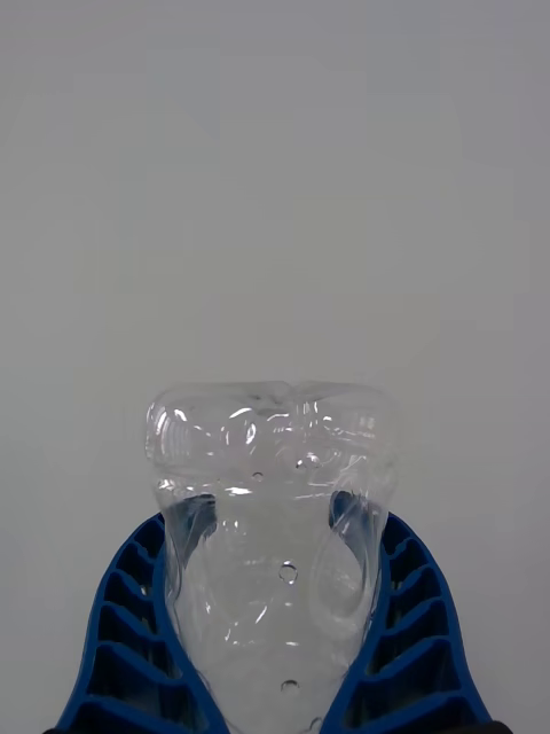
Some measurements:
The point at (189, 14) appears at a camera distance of 12.6 inches.
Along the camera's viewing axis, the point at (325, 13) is 11.8 inches out.
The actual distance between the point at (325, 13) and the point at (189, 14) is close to 3.9 inches.
